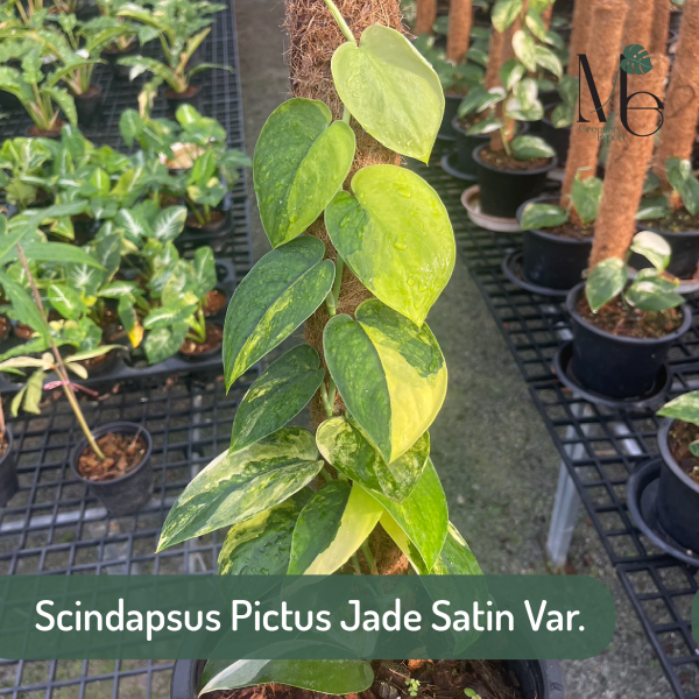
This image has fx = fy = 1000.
From the viewpoint of this shot, is the black plastic pot seen at 618,354 under 600 millimetres away? Yes or no? Answer: No.
What's the distance from my viewpoint to the plant stem seen at 59,364? Answer: 1141 millimetres.
Check whether the distance from the camera to the potted plant seen at 626,322 exceeds 2000 millimetres. Yes or no? Answer: No.
